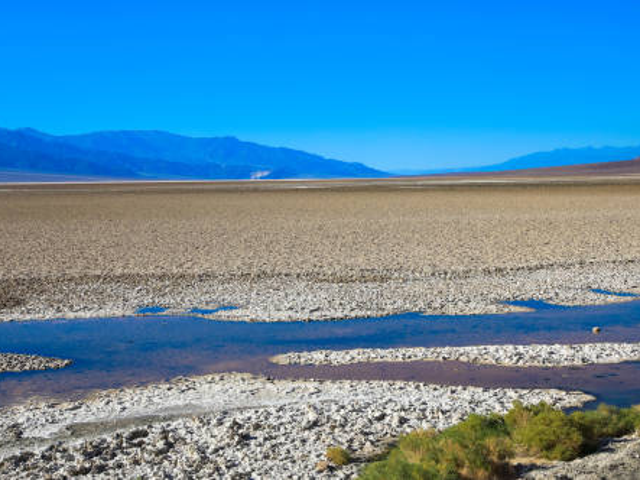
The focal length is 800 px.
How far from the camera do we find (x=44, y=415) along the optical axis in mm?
9347

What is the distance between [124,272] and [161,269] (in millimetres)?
1050

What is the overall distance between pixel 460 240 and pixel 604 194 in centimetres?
3312

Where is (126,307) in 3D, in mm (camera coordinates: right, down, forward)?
(-4091, 1420, 16726)

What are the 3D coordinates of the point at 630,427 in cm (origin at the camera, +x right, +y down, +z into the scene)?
(318, 192, 824)

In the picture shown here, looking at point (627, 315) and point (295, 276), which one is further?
point (295, 276)

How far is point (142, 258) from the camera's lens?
24613 mm

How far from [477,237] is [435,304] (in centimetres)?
1331

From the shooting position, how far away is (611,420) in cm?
826

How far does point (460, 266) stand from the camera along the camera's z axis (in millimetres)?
21701

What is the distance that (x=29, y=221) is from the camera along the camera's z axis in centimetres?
3951

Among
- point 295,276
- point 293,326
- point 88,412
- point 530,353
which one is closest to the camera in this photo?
point 88,412

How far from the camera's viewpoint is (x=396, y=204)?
50.6 meters

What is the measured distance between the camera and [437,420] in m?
8.88

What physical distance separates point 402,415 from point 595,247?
18336mm

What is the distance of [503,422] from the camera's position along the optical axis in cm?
833

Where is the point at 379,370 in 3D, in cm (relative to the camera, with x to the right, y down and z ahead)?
(85, 187, 1144)

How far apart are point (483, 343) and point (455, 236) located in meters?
17.1

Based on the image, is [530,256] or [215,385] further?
[530,256]

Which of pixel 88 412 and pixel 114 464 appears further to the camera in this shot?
pixel 88 412

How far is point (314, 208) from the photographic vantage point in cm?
4766

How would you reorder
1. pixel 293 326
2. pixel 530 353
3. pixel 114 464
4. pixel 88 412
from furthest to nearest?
1. pixel 293 326
2. pixel 530 353
3. pixel 88 412
4. pixel 114 464

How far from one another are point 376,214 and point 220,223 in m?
8.80
